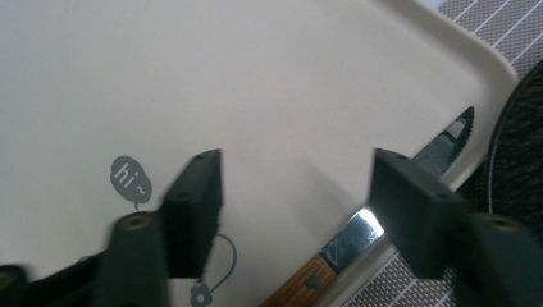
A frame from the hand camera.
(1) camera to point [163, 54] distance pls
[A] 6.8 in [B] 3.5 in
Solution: [A]
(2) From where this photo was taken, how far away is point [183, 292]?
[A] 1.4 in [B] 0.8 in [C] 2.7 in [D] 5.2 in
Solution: [D]
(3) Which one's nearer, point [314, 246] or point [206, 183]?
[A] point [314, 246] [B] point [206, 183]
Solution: [B]
